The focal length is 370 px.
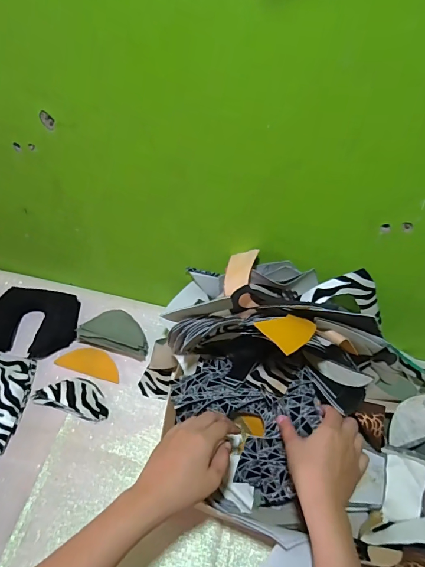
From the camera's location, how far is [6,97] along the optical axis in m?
0.474

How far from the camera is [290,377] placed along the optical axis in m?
0.484

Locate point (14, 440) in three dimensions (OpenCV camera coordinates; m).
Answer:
(-0.286, 0.227, 0.539)

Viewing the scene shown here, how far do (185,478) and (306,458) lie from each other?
0.426ft

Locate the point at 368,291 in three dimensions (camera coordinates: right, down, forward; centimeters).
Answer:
(22.5, 1.2, 53.9)

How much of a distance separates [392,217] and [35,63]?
46.7cm

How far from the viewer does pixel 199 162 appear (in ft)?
1.607

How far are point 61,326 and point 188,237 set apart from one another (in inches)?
10.84

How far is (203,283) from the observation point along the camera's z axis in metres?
0.627

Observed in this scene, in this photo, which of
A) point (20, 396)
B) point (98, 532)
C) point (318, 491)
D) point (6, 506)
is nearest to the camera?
point (98, 532)

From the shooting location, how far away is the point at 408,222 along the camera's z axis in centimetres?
46.5

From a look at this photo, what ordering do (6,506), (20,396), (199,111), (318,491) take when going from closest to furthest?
(318,491) → (199,111) → (6,506) → (20,396)

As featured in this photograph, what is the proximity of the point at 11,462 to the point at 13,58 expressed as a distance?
0.521 meters

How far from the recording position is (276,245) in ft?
1.814

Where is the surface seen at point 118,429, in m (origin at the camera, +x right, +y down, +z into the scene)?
(-0.142, 0.220, 0.561)

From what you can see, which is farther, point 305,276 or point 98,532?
point 305,276

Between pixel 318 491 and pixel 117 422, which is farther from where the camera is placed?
pixel 117 422

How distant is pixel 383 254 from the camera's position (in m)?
0.512

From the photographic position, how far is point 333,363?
21.03 inches

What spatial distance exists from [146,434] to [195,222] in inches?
12.78

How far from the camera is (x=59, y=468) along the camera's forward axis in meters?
0.522

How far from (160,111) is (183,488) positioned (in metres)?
0.420
